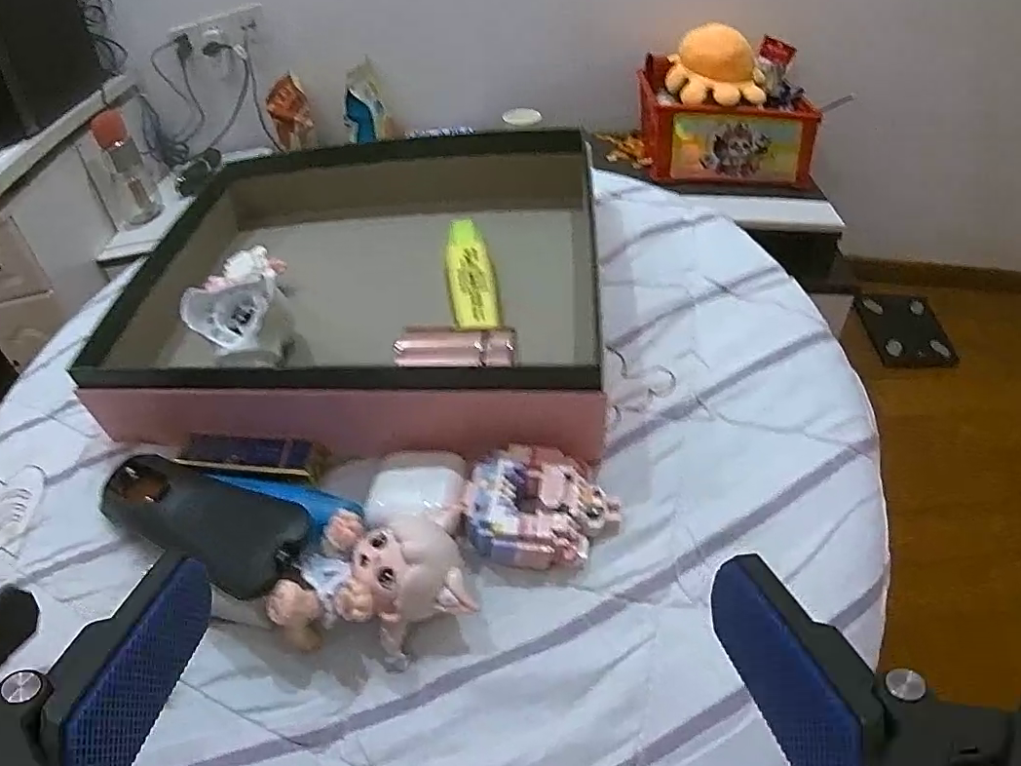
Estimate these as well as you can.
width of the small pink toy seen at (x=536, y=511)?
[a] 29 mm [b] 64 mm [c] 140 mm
b
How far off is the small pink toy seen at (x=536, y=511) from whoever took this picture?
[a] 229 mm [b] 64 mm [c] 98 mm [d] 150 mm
a
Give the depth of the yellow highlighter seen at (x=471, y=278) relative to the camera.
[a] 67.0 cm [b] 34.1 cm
b
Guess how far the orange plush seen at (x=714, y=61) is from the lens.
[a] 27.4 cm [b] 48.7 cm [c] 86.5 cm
c
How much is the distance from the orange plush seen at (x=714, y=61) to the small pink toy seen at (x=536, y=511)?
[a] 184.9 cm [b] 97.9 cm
b
